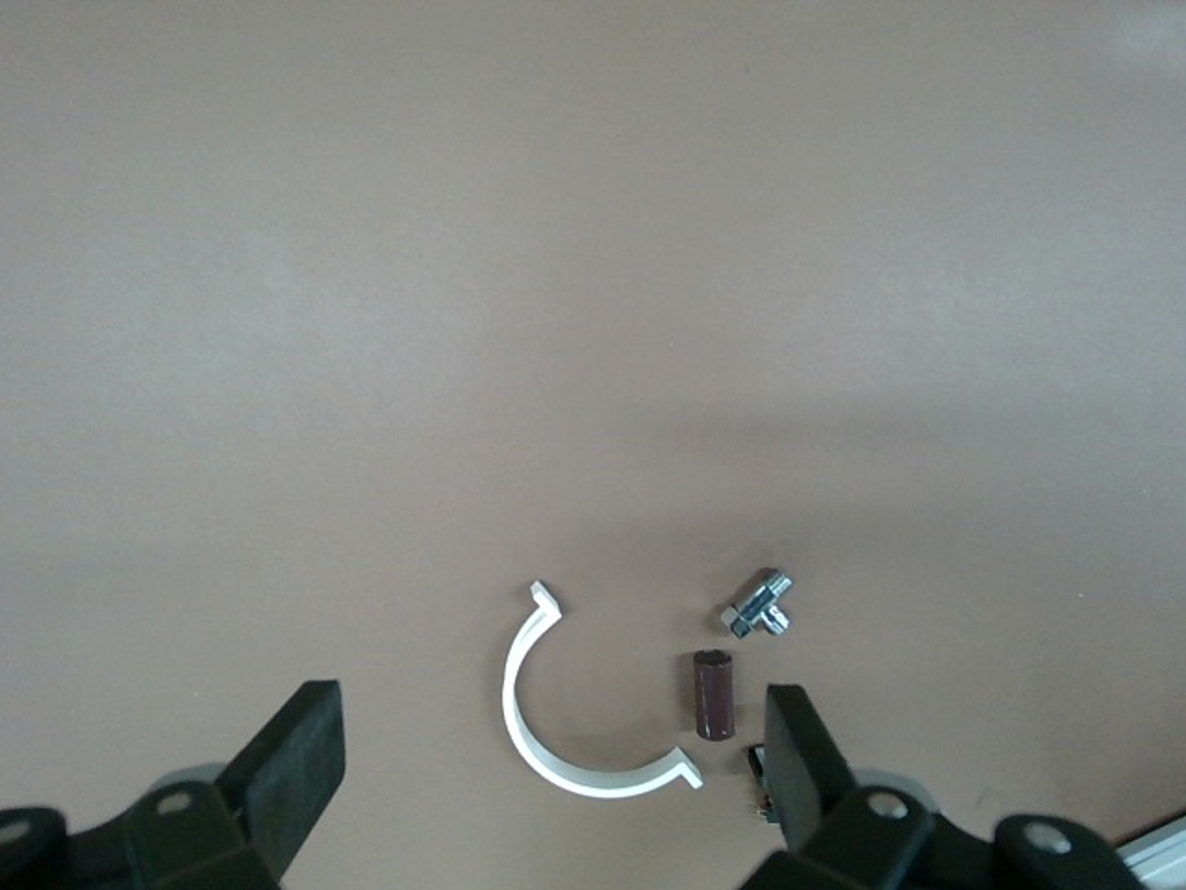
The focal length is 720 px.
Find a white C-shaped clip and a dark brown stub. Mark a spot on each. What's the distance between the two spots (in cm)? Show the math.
White C-shaped clip: pixel (542, 757), depth ~ 54.3 cm
Dark brown stub: pixel (714, 692), depth ~ 53.8 cm
Gap across the image ~ 13.9 cm
Depth gap = 54.3 - 53.8 = 0.5 cm
Straight-line distance = sqrt(gap across the image**2 + depth gap**2) = sqrt(13.9**2 + 0.5**2) = 13.9 cm
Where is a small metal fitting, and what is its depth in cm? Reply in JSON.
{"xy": [760, 605], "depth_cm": 53.8}
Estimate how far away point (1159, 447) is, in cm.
56.6
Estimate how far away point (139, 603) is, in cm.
52.4
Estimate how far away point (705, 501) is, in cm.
54.5
